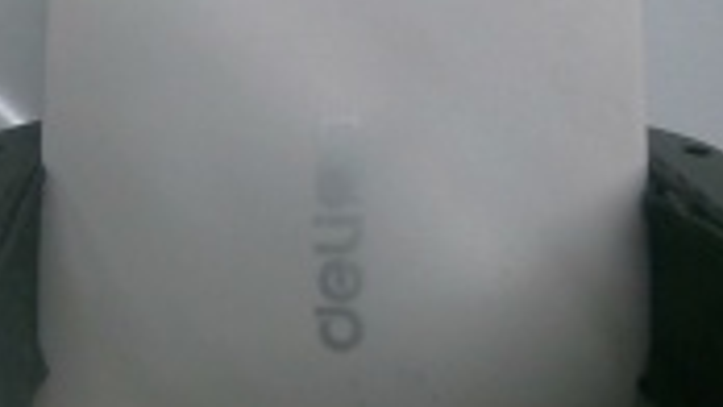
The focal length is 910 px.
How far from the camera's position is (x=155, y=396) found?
86 millimetres

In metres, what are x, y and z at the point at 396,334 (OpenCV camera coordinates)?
(0.003, 0.012, 0.087)

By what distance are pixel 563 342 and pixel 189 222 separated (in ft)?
0.122

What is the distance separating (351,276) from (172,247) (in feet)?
0.057

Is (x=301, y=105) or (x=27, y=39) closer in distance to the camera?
(x=301, y=105)

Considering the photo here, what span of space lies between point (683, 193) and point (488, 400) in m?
0.027

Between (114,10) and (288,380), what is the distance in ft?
0.131

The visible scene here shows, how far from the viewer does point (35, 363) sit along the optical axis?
0.084m

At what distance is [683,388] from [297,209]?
3.9 centimetres

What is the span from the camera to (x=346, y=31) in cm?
8.8

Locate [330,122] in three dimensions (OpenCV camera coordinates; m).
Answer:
(-0.003, -0.008, 0.087)

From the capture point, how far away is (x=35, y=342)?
0.084 m

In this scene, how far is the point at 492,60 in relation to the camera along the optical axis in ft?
0.296

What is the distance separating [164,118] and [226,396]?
2.7 cm

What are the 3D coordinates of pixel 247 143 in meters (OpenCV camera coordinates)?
(-0.011, -0.006, 0.086)

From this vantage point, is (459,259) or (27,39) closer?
(459,259)

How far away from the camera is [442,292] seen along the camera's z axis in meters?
0.088

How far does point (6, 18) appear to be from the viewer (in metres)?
0.118

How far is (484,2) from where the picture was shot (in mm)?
91

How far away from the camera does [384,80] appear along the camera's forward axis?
3.48 inches
